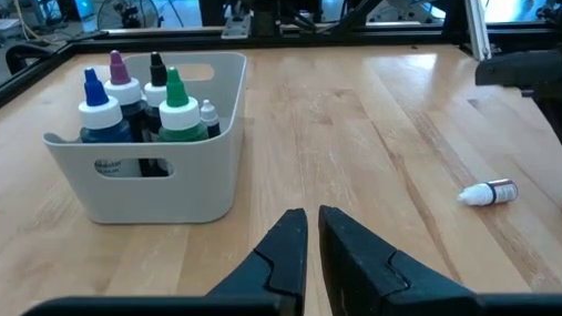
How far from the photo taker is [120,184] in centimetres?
26.3

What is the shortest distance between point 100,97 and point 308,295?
0.647ft

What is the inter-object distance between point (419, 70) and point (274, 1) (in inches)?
11.41

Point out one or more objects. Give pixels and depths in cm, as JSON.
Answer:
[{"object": "grey tray", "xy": [140, 190], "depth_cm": 26.7}]

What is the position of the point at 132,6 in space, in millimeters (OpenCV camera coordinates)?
(-1350, -1380, 3207)

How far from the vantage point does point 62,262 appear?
261 millimetres

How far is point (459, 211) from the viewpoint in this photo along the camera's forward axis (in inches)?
11.84

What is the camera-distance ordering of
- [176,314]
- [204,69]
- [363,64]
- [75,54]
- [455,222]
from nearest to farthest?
1. [176,314]
2. [455,222]
3. [204,69]
4. [363,64]
5. [75,54]

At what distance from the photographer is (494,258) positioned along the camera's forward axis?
0.26 metres

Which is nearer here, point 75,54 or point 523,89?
point 523,89

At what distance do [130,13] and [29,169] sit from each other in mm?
3090

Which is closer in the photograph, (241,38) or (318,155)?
(318,155)

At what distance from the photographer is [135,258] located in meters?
0.26

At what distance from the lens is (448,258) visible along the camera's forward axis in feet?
0.85

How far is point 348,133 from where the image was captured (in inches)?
16.21

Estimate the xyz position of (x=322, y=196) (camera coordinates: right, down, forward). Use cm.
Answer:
(3.6, 3.4, 31.9)

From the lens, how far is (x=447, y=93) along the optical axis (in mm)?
498

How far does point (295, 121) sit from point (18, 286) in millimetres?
308
